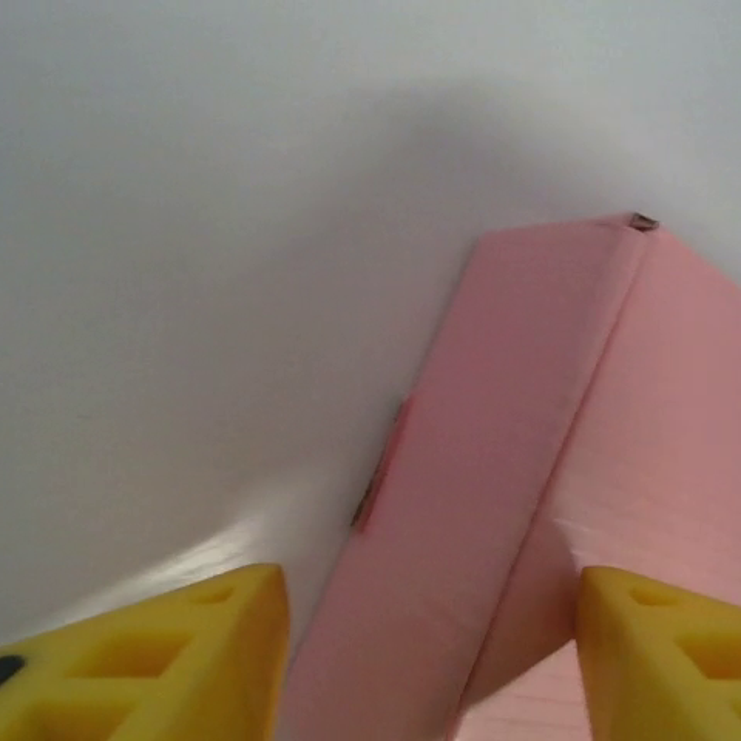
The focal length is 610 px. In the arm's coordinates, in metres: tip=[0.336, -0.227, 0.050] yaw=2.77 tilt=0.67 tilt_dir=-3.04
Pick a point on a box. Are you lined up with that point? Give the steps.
Box: at (497, 465)
Going straight down, the gripper lands at: (442, 595)
Offset right in the picture ≈ 0.012 m
Offset up in the picture ≈ 0.019 m
Picture right, in the arm's axes = (cos(yaw), sin(yaw)) = (cos(2.77), sin(2.77)) = (-0.932, 0.363)
Picture up, in the arm's axes = (-sin(yaw), cos(yaw)) = (-0.363, -0.932)
Move = offset right × picture right + offset up × picture up = 0.012 × (-0.932, 0.363) + 0.019 × (-0.363, -0.932) = (-0.018, -0.013) m
New position = tip + move = (0.336, -0.227) + (-0.018, -0.013) = (0.318, -0.240) m
Length of the move = √((-0.018)² + (-0.013)²) = 0.022 m
Lined up (within 0.02 m)? 0.022 ≥ 0.02, so no
